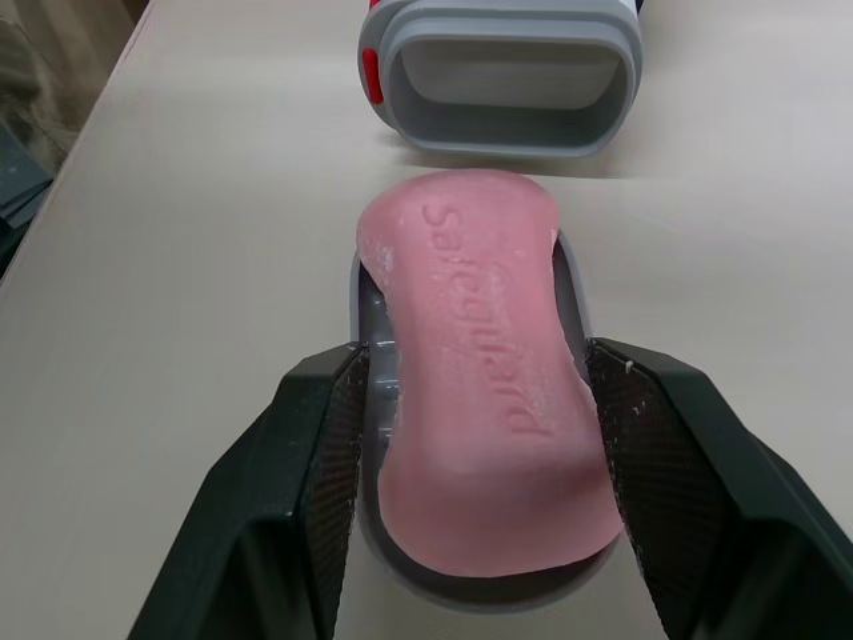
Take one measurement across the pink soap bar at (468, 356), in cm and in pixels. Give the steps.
True size ≈ 8.4 cm
Opposite edges: (432, 175), (512, 574)
Apparent size = √((512 − 432)² + (574 − 175)²) = 407 px
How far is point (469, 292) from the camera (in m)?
0.104
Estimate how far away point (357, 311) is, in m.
0.130
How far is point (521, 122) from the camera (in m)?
0.151
